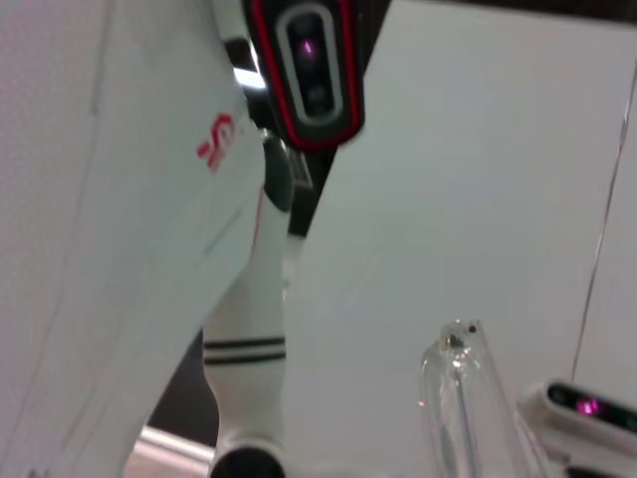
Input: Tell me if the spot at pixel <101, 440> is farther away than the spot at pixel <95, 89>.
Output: yes
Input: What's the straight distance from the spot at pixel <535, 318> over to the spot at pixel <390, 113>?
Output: 39 cm
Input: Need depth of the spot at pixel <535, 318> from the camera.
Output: 82 cm
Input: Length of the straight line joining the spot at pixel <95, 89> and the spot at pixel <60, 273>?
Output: 6 cm
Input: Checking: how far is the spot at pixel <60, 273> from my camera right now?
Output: 21 cm
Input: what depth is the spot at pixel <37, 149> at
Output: 18 cm
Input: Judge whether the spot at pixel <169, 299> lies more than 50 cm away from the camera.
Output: no
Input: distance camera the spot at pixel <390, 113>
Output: 97 cm
